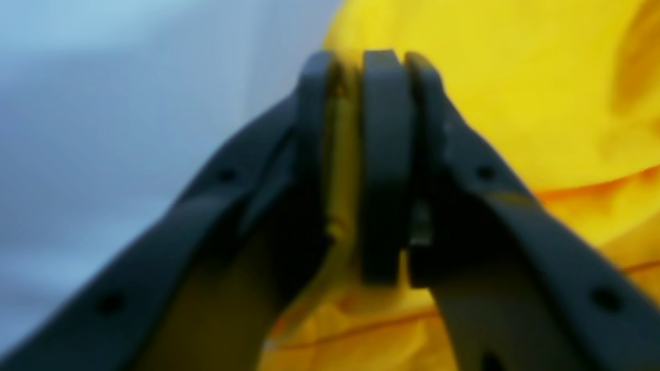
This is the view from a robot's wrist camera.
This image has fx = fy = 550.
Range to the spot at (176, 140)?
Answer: 24.4 cm
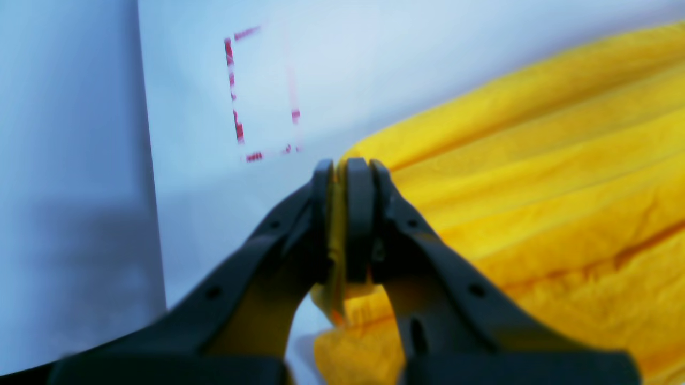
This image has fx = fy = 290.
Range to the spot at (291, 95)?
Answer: 31.5 cm
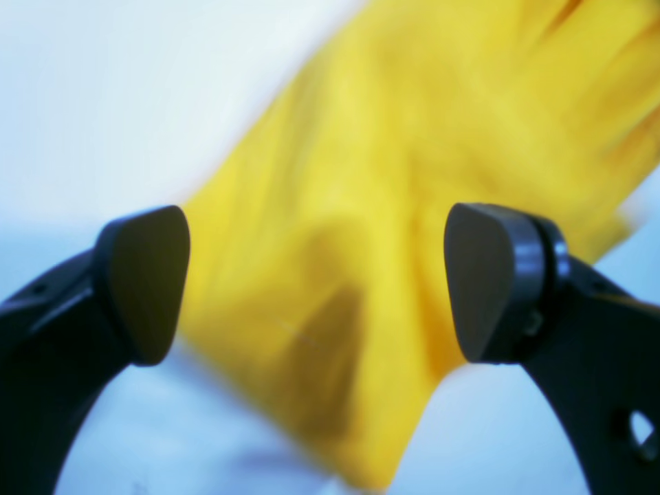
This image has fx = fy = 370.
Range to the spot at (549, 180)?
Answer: 19.3 cm
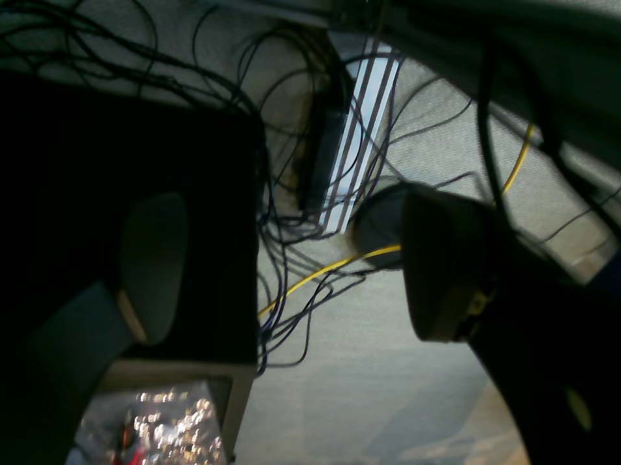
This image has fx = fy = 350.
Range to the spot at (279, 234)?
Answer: 60.4 cm
